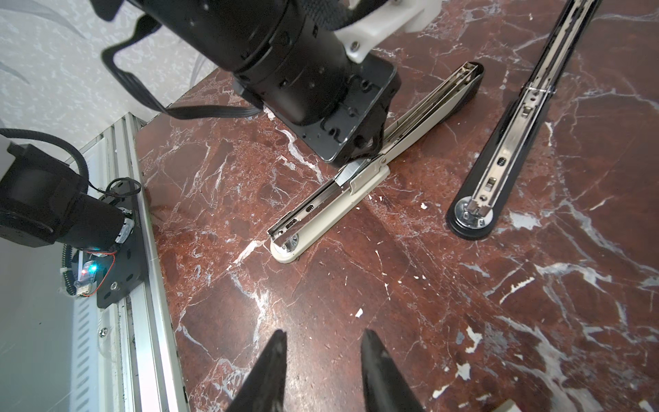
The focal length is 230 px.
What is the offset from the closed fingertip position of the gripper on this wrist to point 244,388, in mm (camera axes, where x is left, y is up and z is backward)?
(20, 3, 30)

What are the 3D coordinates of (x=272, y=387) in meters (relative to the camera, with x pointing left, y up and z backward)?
(0.014, -0.049, -0.067)

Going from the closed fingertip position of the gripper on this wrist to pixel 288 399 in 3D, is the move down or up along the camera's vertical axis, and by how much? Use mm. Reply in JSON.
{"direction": "down", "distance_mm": 102}

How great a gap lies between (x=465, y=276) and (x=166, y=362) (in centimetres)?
30.4

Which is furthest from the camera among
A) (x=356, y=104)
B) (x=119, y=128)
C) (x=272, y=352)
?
(x=119, y=128)

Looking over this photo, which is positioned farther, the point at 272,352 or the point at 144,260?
the point at 144,260

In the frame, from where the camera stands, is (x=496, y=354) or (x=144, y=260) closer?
(x=496, y=354)

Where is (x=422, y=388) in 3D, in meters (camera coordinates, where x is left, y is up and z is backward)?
(-0.076, -0.126, -0.173)

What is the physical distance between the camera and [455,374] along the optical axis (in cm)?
17.0

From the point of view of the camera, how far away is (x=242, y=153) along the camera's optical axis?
1.137 ft

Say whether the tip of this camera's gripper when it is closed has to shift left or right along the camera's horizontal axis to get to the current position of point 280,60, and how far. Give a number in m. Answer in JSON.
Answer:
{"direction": "left", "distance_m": 0.019}

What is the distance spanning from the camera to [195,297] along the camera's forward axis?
0.269 meters

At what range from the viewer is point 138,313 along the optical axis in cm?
28.3

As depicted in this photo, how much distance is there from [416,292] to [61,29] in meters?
0.679

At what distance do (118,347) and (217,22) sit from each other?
342mm

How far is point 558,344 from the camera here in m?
0.160

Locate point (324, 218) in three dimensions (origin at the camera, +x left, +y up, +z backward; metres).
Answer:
(-0.003, -0.011, -0.247)

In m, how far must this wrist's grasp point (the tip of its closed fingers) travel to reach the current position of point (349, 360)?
0.125

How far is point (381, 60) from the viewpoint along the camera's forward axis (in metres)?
0.136

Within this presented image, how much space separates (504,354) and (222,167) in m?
0.366

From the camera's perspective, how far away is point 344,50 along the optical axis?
144 mm

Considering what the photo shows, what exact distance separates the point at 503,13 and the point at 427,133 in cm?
19.7

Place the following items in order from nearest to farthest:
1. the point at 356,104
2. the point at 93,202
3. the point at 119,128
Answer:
the point at 356,104, the point at 93,202, the point at 119,128

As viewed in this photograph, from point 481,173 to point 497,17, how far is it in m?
0.233

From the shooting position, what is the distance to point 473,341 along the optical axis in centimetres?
17.5

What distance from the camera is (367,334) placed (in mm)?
88

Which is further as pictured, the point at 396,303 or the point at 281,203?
the point at 281,203
